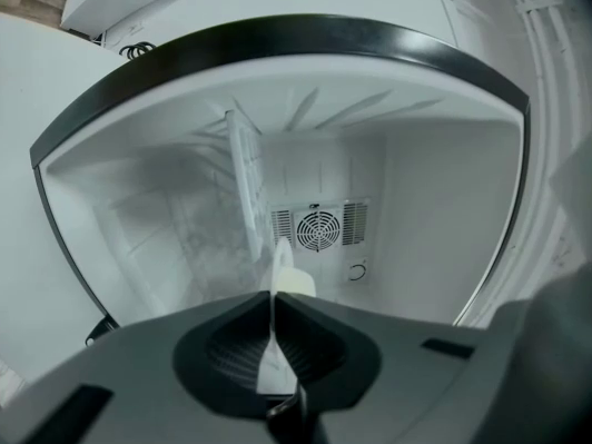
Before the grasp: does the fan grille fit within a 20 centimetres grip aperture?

Yes

